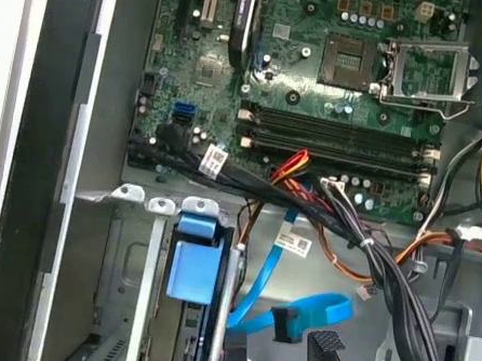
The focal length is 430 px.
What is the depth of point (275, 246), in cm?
30.1
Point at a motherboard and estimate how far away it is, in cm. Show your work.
Pixel: (309, 36)
Endpoints: (160, 5), (475, 82)
Size in pixels = √((475 − 160)² + (82 − 5)²) = 324 px
Physical size ≈ 25.0 cm
Distance from the camera = focal length × physical size / size in pixels = 430 × 25.0 / 324 = 33.2 cm
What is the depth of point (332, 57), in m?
0.341
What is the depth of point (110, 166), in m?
0.298
